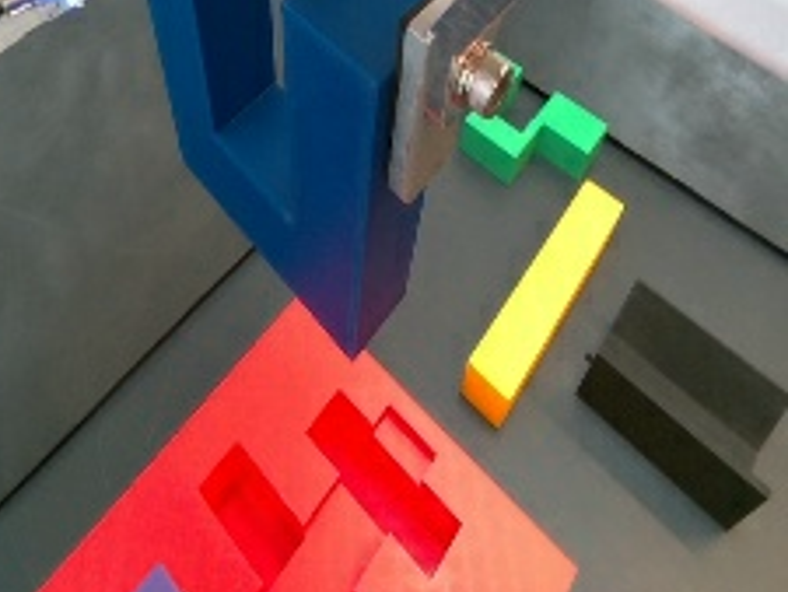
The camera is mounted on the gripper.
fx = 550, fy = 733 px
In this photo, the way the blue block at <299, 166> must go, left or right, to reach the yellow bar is right.
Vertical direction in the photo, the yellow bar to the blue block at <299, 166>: up.
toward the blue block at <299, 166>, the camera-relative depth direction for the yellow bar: closer
